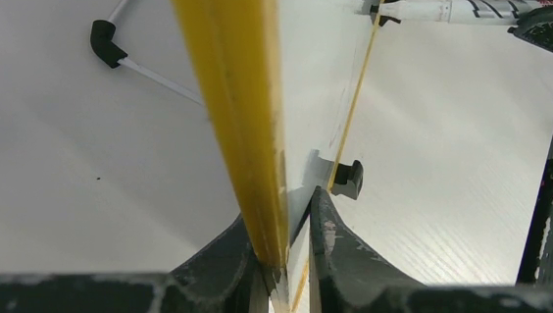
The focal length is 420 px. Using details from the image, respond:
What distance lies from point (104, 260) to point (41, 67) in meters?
0.10

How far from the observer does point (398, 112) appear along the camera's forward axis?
31.1 cm

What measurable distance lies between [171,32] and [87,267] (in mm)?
129

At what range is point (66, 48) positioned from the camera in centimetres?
20.9

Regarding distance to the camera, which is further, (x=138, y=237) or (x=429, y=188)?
(x=429, y=188)

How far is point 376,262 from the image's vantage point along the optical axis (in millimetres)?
83

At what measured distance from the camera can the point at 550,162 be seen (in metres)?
0.40

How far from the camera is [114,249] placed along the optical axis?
0.20 metres

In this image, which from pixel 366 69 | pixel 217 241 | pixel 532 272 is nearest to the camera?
pixel 217 241

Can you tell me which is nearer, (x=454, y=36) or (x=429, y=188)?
(x=429, y=188)

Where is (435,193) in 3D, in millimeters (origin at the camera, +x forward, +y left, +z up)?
(315, -120, -28)

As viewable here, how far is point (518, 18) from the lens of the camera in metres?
0.16

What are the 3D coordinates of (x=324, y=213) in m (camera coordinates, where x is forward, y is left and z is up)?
(0.114, -0.013, -0.015)

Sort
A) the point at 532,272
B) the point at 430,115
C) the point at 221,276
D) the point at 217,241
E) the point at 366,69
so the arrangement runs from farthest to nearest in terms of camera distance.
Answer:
the point at 532,272 → the point at 430,115 → the point at 366,69 → the point at 217,241 → the point at 221,276

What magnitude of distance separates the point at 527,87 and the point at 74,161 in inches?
16.12

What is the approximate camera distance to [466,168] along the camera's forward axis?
33.8cm

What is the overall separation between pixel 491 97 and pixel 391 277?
0.35m

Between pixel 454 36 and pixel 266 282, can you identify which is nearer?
pixel 266 282

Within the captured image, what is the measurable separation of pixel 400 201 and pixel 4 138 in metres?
0.24

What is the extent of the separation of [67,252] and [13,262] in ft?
0.07

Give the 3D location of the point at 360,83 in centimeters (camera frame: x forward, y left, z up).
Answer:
(29.6, -5.9, 5.1)

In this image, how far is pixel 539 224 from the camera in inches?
14.71

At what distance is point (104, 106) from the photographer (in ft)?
0.70
